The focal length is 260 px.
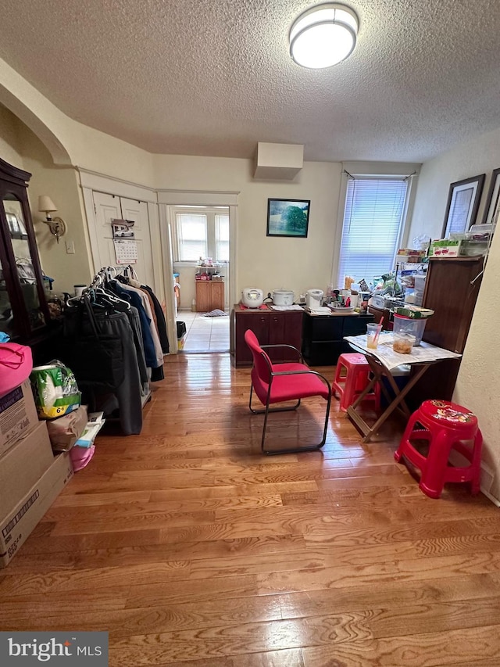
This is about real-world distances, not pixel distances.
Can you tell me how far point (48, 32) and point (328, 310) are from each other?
10.3 feet

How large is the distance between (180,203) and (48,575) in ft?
11.6

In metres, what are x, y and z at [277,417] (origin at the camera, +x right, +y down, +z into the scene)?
(0.25, 0.76, 2.36)

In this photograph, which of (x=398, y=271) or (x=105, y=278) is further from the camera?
(x=398, y=271)

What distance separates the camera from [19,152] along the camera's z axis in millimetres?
2389

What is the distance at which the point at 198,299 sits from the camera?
6.51 meters

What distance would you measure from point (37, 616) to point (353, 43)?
3002 mm

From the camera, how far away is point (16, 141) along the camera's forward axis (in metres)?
2.36

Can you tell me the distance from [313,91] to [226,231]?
207 inches

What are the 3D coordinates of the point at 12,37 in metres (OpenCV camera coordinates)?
(-1.31, -1.63, 1.44)

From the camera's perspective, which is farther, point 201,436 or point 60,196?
point 60,196

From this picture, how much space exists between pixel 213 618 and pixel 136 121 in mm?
3463

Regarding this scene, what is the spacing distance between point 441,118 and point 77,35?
2.70m

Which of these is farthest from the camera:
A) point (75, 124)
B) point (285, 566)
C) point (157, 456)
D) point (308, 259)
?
point (308, 259)

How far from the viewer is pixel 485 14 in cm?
126

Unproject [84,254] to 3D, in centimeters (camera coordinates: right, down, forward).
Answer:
(-167, -80, 263)

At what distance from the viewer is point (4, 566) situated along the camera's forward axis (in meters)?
1.20

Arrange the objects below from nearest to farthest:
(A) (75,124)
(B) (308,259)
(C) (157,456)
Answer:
1. (C) (157,456)
2. (A) (75,124)
3. (B) (308,259)

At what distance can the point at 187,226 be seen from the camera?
262 inches

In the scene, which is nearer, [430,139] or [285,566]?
[285,566]

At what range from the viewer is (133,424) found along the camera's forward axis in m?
2.08

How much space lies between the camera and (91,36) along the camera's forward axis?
1.42 m

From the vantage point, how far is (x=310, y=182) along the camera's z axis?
340 centimetres
